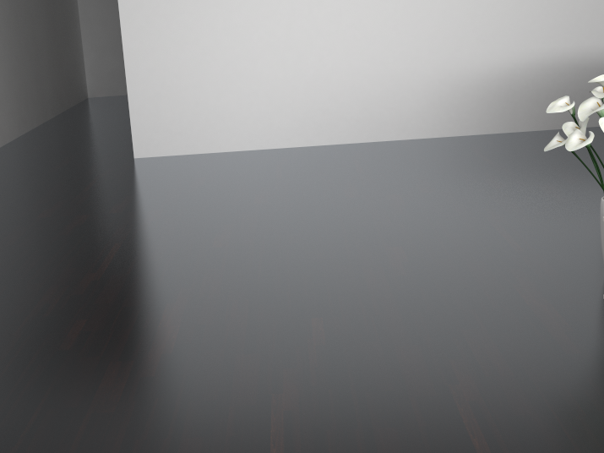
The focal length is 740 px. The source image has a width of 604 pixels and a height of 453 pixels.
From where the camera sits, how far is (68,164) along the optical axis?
18.7 ft

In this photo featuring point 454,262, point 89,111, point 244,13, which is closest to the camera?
point 454,262

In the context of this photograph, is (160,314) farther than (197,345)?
Yes

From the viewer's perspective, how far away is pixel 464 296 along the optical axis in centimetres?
300

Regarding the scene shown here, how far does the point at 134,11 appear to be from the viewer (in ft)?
17.8

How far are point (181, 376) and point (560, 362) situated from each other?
1204 millimetres

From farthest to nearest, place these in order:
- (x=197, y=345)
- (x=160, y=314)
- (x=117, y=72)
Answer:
1. (x=117, y=72)
2. (x=160, y=314)
3. (x=197, y=345)

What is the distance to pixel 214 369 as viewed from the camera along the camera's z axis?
8.37 ft

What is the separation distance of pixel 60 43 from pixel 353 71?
4388mm

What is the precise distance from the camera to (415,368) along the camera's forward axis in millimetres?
2501

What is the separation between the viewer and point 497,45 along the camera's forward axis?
18.3 ft

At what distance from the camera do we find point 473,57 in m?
5.60

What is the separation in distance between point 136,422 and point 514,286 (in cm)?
157

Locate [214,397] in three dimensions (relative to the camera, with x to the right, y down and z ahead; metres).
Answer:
(-0.27, 0.52, 2.39)

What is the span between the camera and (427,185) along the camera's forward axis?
4.52 meters

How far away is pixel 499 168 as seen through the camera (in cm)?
479

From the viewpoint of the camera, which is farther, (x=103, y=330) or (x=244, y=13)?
(x=244, y=13)

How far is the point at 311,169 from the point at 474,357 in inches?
106

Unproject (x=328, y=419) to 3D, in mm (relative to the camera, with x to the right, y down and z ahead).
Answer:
(71, 541, 2251)

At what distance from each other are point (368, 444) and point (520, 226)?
1.90 m

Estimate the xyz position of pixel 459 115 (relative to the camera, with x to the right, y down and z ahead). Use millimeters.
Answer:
(1206, -851, 5735)

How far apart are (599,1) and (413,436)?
14.6 ft

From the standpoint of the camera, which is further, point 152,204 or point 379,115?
point 379,115
